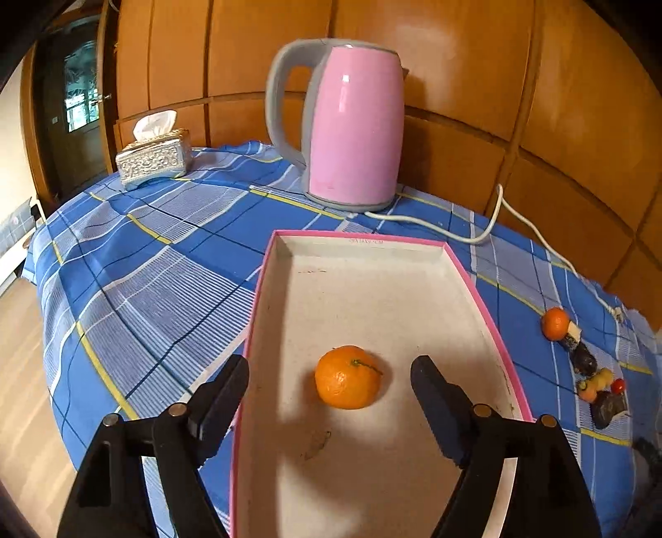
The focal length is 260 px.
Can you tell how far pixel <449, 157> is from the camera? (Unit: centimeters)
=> Estimated at 39.1 centimeters.
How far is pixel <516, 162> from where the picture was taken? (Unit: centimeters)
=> 33.1 centimeters from the camera.
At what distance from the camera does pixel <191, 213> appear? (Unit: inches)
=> Its depth is about 12.9 inches.
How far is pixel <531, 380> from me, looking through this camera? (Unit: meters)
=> 0.175 meters.
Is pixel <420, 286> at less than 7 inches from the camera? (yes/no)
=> no
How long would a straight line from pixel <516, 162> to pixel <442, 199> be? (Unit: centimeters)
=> 17.6 centimeters
